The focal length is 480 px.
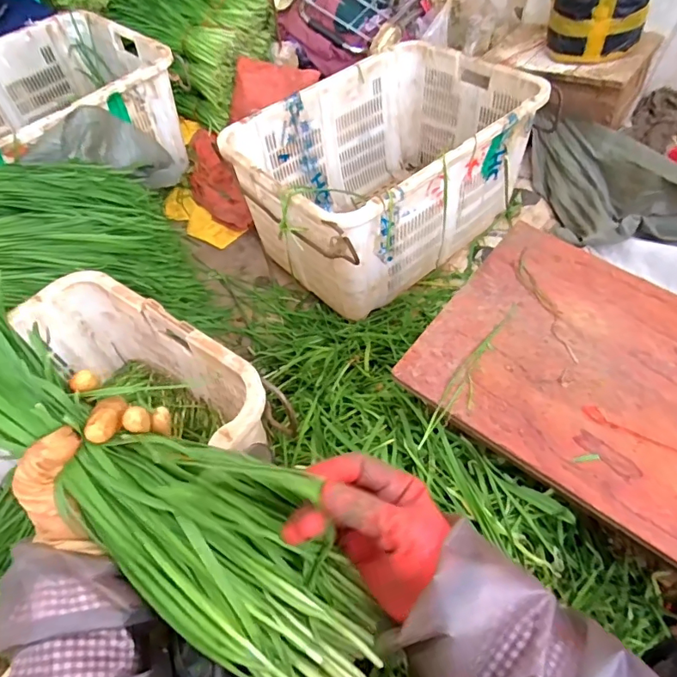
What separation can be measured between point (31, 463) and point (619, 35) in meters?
1.603

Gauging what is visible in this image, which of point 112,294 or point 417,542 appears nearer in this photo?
point 417,542

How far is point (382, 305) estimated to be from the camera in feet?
3.855

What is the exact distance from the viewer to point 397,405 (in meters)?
0.751

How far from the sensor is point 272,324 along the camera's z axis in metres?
1.216

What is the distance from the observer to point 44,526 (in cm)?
34.6

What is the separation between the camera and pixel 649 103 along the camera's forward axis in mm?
1644

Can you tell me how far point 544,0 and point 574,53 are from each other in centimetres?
32.7

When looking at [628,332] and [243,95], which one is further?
[243,95]

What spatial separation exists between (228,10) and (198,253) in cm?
94.4

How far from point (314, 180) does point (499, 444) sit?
100.0cm

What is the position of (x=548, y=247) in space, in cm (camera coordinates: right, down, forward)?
(34.3, -14.9, 78.4)

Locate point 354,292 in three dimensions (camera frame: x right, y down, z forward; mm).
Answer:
(35, -102, 1070)

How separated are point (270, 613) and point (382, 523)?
10.3 cm

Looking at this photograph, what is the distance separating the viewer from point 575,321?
2.306 feet

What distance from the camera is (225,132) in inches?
43.84

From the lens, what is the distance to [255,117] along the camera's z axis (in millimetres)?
1163

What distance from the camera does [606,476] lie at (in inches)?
22.50

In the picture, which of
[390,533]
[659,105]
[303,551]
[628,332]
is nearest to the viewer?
[390,533]

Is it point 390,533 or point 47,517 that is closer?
point 390,533

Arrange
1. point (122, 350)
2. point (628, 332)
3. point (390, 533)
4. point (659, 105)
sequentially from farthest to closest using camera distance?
point (659, 105) > point (122, 350) > point (628, 332) > point (390, 533)

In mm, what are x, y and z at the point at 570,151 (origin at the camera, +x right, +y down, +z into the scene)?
(682, -548, 1410)

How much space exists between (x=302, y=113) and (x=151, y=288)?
1.956 ft
